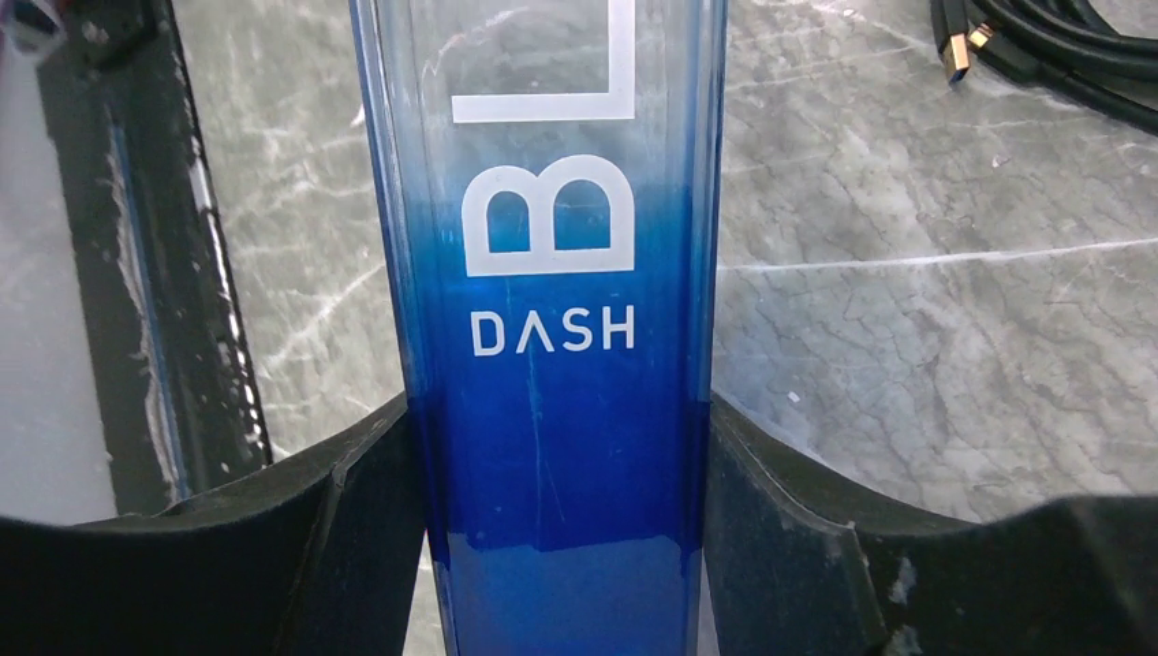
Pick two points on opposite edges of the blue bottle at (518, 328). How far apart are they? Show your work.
True size ≈ 5.8 cm
Edge pixels: (398, 328), (710, 328)
Apparent size = 710 − 398 = 312 px
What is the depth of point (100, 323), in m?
0.36
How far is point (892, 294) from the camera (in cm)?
21.1
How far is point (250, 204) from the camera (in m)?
0.33
